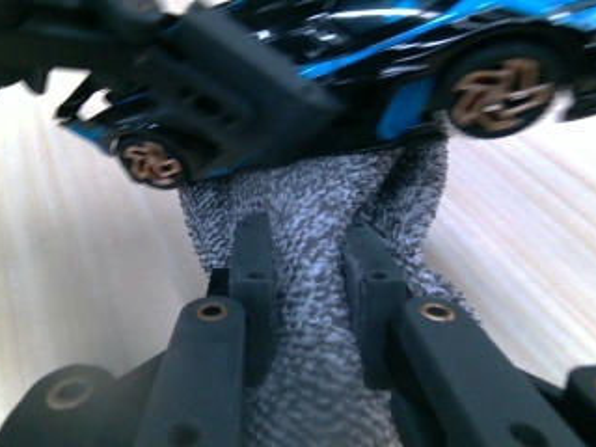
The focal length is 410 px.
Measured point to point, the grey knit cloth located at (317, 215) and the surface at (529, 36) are 5.2 centimetres apart.
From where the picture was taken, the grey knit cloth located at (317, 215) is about 9.3 centimetres away.
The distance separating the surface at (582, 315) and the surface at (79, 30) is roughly 18.9 centimetres.
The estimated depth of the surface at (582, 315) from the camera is 16.4 centimetres.
